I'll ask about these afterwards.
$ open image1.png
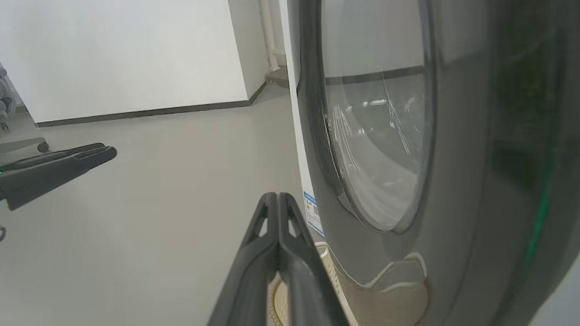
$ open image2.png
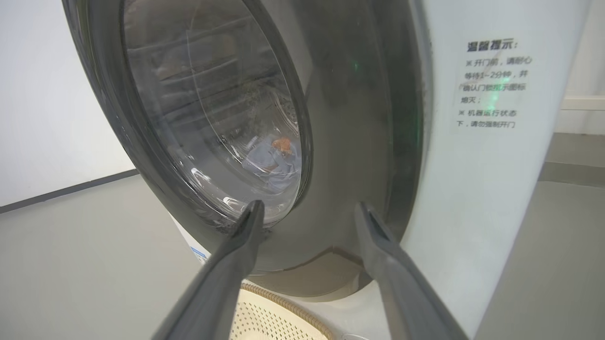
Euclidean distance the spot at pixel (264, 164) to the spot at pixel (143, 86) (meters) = 0.21
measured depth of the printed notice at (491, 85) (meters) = 0.12
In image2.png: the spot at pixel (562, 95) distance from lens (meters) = 0.10
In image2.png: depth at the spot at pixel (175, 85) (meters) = 0.34
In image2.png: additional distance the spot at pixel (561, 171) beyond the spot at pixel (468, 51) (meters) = 0.51
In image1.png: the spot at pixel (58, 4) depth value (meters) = 1.36
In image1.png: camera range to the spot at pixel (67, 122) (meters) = 1.75
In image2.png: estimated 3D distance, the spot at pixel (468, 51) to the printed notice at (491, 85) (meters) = 0.02
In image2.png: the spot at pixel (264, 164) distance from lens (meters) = 0.37
